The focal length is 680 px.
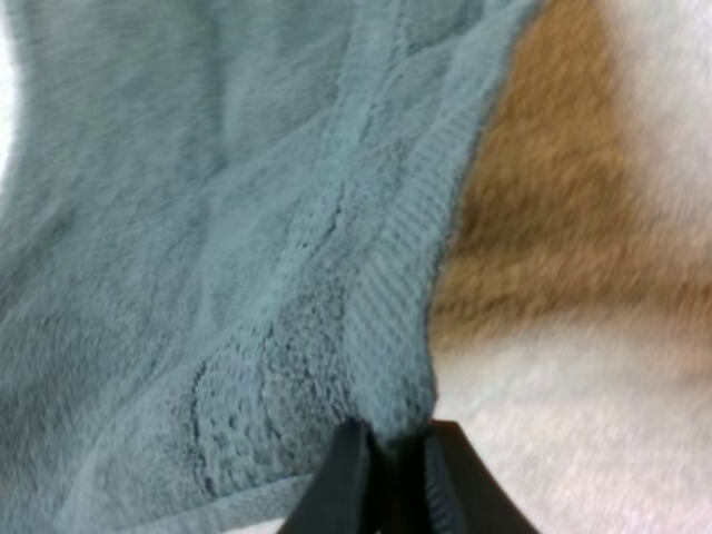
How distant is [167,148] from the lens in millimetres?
303

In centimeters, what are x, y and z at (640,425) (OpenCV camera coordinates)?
(9.4, 5.1, 23.3)

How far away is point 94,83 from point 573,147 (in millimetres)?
227

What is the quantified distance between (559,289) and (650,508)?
0.081m

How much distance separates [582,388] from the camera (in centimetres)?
24.0

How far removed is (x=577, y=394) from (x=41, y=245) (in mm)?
254

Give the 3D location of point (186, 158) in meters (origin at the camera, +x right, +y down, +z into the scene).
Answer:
(-0.078, -0.052, 0.298)

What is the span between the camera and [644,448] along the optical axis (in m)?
0.233

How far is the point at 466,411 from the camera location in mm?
263

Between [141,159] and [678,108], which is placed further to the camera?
[141,159]

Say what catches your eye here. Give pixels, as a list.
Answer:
- towel (221,278)

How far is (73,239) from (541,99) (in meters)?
0.220

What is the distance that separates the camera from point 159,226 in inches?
11.67

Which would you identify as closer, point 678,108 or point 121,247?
point 678,108

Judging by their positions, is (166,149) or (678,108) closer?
(678,108)

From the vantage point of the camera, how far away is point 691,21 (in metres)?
0.213

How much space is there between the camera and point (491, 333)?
0.833 feet

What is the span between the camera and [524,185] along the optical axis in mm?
242
